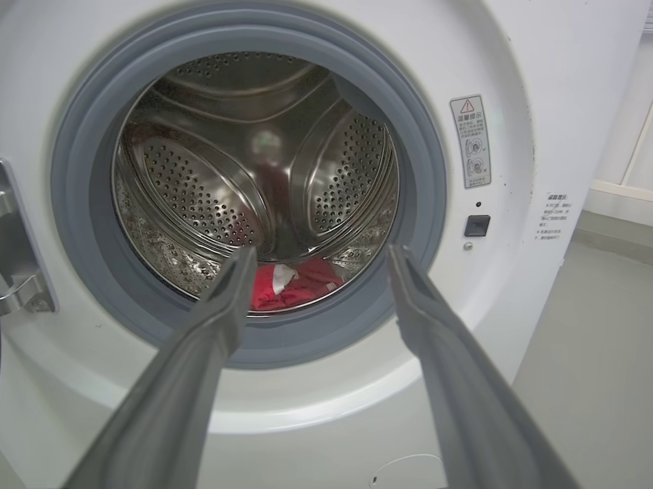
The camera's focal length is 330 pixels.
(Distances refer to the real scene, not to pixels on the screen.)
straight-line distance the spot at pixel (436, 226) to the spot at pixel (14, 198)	0.361 metres
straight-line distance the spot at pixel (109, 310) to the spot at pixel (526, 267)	0.413 metres
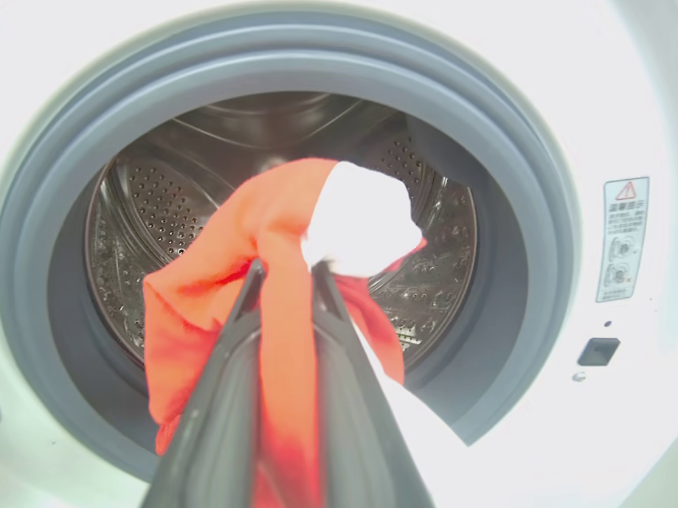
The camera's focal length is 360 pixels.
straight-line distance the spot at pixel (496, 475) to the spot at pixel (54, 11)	0.417 metres
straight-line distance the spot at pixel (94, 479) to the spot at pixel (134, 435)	0.053 metres
